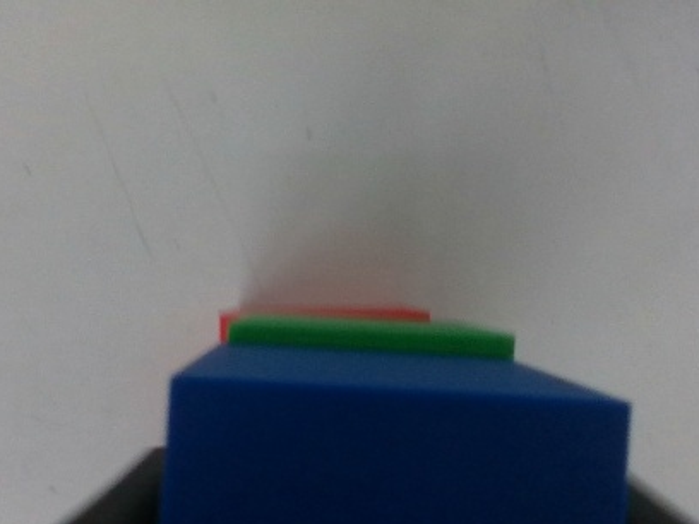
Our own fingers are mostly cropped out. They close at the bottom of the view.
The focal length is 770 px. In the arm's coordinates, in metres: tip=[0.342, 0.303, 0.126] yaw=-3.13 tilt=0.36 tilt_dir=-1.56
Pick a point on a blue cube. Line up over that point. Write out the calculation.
Blue cube: pixel (393, 480)
Spot straight below the gripper: (365, 513)
Error right in the picture: about 0.002 m
Error up in the picture: about 0.009 m
Picture right, in the arm's axes = (cos(yaw), sin(yaw)) = (cos(-3.13), sin(-3.13)) = (-1.000, -0.012)
Picture up, in the arm's axes = (-sin(yaw), cos(yaw)) = (0.012, -1.000)
Move = error right * picture right + error up * picture up = 0.002 * (-1.000, -0.012) + 0.009 * (0.012, -1.000) = (-0.002, -0.009) m
New position = tip + move = (0.342, 0.303) + (-0.002, -0.009) = (0.340, 0.294) m
Distance to move = sqrt((-0.002)^2 + (-0.009)^2) = 0.009 m
Lined up before the move (within 0.02 m)? 0.009 < 0.02, so yes
